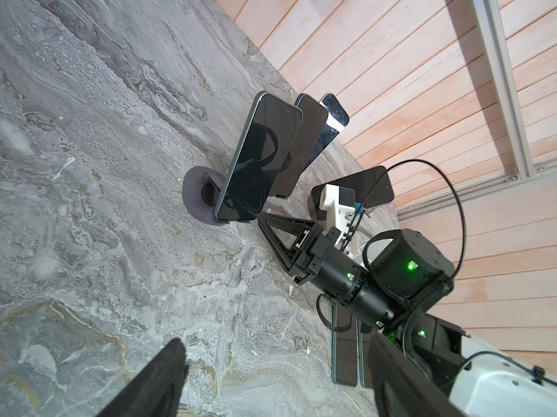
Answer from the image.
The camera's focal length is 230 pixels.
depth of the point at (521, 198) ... 72.1 centimetres
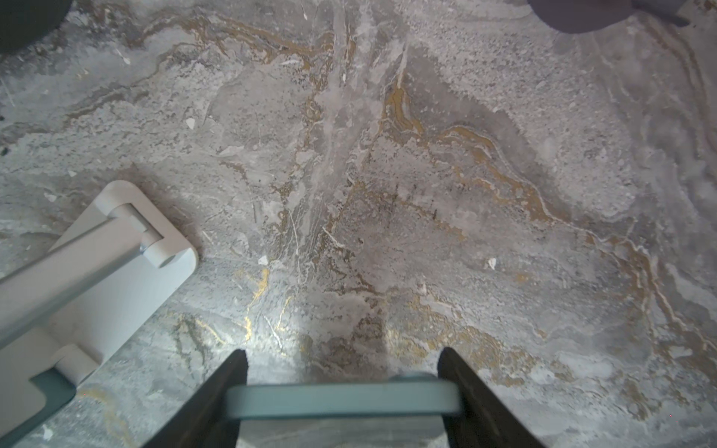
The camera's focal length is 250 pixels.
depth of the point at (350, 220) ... 15.3 centimetres
